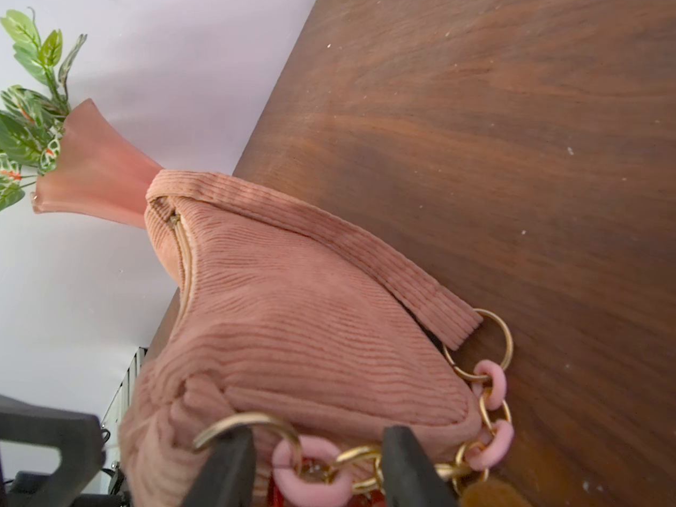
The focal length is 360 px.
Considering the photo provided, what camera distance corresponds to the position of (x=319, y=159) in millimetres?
394

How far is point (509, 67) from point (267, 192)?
0.166 meters

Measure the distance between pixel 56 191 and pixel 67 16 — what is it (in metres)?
0.290

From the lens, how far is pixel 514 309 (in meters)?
0.174

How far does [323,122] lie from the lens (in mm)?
425

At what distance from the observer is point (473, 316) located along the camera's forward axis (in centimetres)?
18.3

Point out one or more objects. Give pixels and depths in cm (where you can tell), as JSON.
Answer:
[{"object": "wooden counter", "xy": [582, 129], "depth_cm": 17.7}, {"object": "pink corduroy bag", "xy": [276, 330]}]

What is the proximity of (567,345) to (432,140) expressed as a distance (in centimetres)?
15.1

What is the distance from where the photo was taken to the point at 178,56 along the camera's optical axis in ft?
1.882

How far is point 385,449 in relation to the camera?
0.275ft

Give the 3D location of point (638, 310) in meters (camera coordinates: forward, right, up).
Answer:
(0.139, 0.105, -0.018)

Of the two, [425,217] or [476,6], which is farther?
[476,6]

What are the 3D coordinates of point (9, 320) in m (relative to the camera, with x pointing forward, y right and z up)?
(0.540, -0.533, -0.101)

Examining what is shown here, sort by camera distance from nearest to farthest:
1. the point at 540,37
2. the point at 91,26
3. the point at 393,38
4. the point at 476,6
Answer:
the point at 540,37
the point at 476,6
the point at 393,38
the point at 91,26

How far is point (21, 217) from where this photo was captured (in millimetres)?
514

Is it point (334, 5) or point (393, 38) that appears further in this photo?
point (334, 5)

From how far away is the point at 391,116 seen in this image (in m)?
0.307

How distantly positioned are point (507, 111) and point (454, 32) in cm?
10.8
